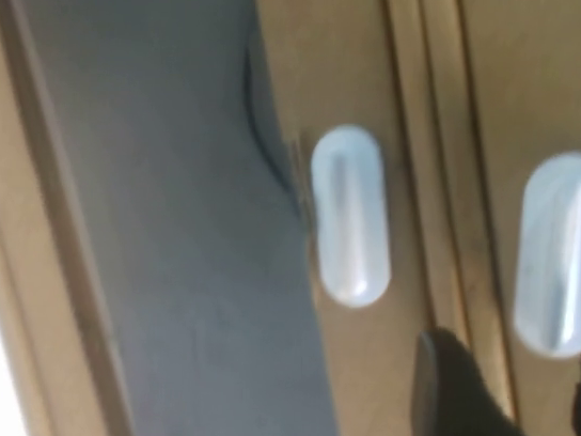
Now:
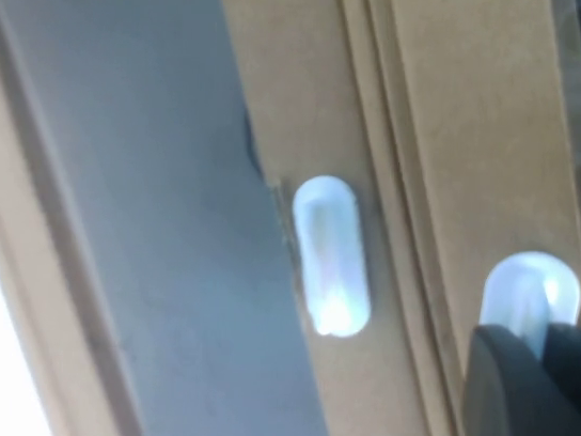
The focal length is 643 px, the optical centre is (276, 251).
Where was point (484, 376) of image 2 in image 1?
on the gripper
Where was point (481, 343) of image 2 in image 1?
on the gripper
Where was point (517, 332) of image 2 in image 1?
moved
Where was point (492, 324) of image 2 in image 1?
moved
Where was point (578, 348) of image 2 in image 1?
on the gripper
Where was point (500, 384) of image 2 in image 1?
on the gripper
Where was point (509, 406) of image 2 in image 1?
on the gripper
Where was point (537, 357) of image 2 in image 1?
on the gripper
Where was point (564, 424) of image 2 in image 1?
on the gripper
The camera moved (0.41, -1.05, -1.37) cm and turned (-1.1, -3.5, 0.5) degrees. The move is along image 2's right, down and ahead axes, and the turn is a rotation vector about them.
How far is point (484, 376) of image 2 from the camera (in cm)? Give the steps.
In image 1: it moves with the camera, so can't triangulate
Depth by eye ≈ 10.8 cm
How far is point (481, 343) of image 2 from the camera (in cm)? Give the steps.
In image 1: it moves with the camera, so can't triangulate
Depth by eye ≈ 11.2 cm
